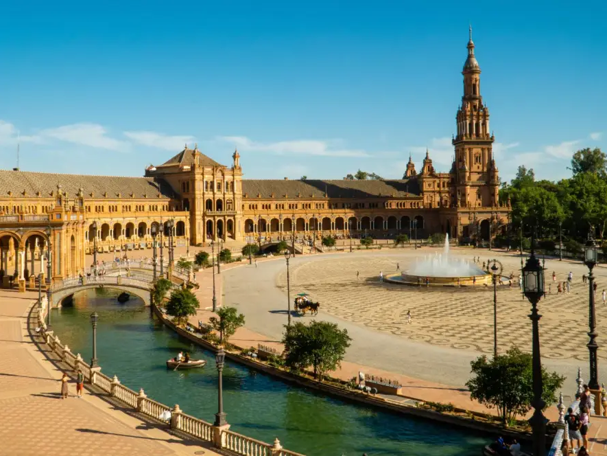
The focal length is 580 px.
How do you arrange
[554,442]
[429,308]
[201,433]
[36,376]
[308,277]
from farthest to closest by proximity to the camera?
1. [308,277]
2. [429,308]
3. [36,376]
4. [201,433]
5. [554,442]

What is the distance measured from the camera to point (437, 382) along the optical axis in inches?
1160

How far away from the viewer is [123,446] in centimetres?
2071

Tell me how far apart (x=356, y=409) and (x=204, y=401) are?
25.7 ft

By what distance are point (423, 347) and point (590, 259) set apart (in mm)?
17468

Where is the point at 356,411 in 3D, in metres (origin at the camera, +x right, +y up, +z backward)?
(2.51, -8.58, -27.43)

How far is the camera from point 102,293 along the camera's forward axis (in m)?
64.6

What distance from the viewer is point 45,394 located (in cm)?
2665

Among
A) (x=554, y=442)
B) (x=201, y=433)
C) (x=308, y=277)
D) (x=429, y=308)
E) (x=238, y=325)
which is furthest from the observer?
(x=308, y=277)

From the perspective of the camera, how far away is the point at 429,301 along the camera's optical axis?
5343cm

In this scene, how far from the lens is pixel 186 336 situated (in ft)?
139

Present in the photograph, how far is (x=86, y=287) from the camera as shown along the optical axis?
53.1 metres

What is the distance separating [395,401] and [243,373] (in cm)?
1006

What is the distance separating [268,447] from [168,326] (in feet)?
91.1

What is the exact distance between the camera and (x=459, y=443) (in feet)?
77.5

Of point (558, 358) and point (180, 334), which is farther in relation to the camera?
point (180, 334)

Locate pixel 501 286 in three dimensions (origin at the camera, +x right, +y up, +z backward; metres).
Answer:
(20.96, -6.21, -61.83)

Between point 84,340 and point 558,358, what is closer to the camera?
point 558,358

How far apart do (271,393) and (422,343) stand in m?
11.7

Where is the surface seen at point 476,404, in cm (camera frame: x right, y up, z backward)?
(778, -795, -2631)

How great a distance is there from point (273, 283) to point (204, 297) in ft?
35.5

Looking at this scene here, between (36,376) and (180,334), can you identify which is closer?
(36,376)

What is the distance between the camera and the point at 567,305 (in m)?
49.3
